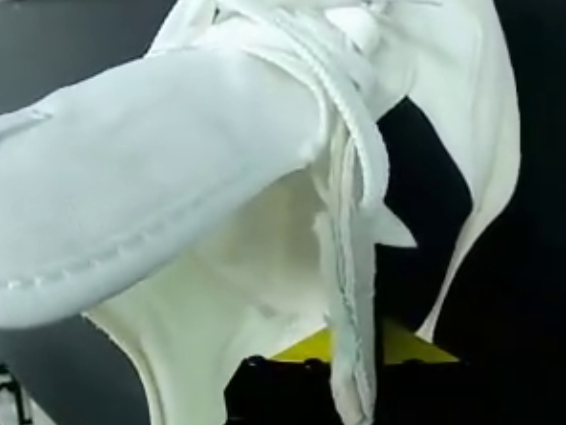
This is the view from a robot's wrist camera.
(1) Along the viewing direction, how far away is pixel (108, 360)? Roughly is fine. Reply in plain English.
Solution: I'd estimate 271 millimeters.
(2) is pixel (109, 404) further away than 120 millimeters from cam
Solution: Yes
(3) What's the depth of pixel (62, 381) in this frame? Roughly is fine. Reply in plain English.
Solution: Estimated at 298 millimeters.
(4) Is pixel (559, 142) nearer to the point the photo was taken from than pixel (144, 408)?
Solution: Yes
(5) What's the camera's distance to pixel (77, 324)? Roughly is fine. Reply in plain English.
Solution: That's 287 millimeters.
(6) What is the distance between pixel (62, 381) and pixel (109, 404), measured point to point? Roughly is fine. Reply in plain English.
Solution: About 67 millimeters apart.
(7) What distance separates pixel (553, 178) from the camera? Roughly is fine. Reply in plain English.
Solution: It's about 161 millimeters away.
